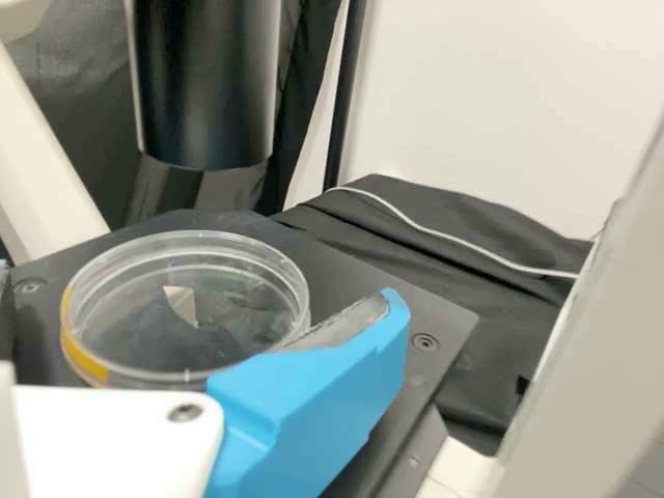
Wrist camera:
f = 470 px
the depth at the surface at column 353, row 36?

Around 0.899 metres.

How distant is the surface at column 353, row 36 from the surface at column 447, row 280?

Straight line: 0.552 metres.

I want to know how far the surface at column 6, row 167 is from the camera.

It's roughly 0.234 metres from the lens.

Please report the distance between the lens and the surface at column 338, row 195.

That's 0.752 metres.

Tell me: the surface at column 447, row 280 or the surface at column 295, row 153, which is nearer the camera?

The surface at column 447, row 280 sits closer.

